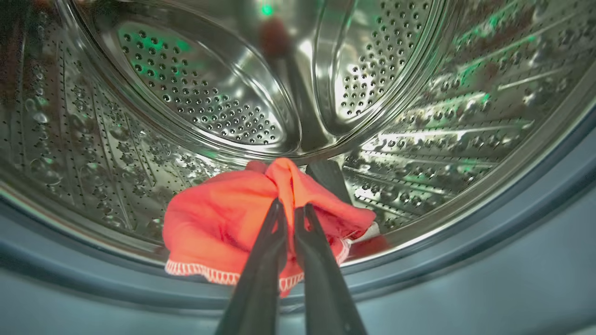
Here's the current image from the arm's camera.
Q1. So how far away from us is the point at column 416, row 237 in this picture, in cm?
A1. 19.0 cm.

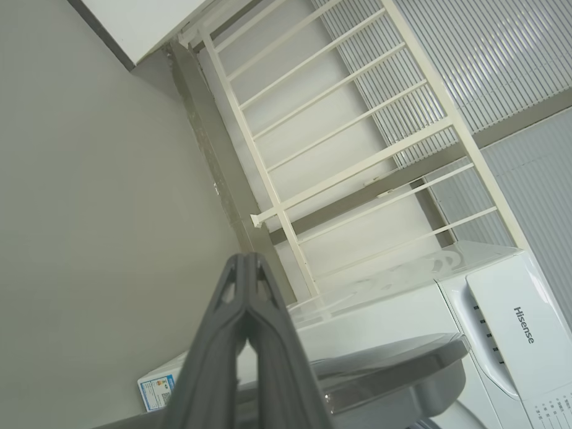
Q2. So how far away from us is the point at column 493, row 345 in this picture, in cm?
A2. 44.5 cm.

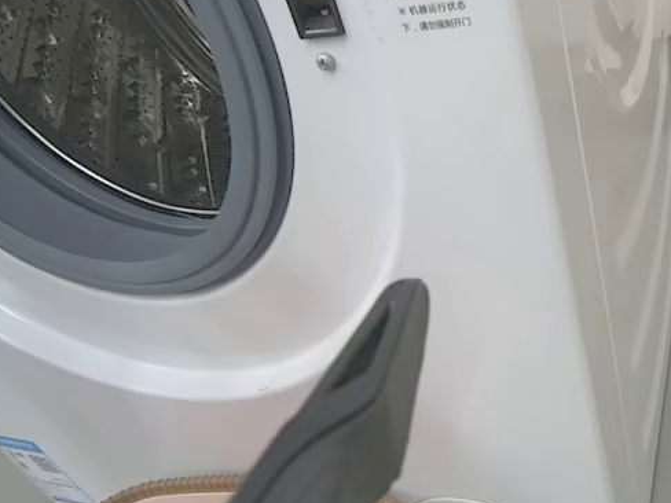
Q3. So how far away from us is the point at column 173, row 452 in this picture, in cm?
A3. 57.2 cm.

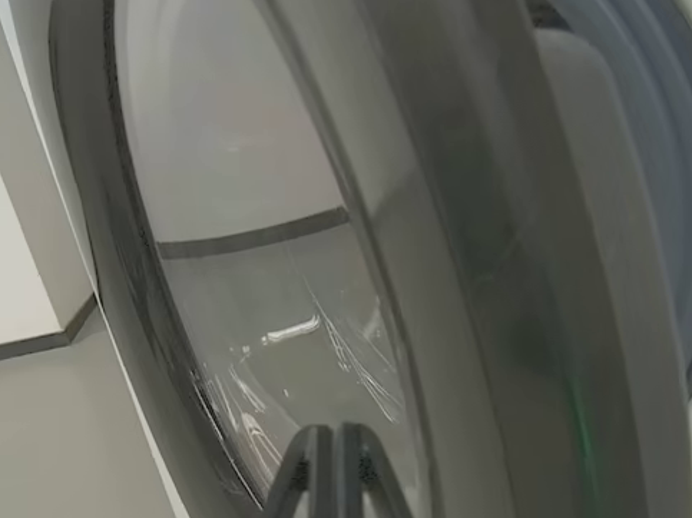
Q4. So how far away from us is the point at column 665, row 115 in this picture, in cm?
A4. 25.5 cm.

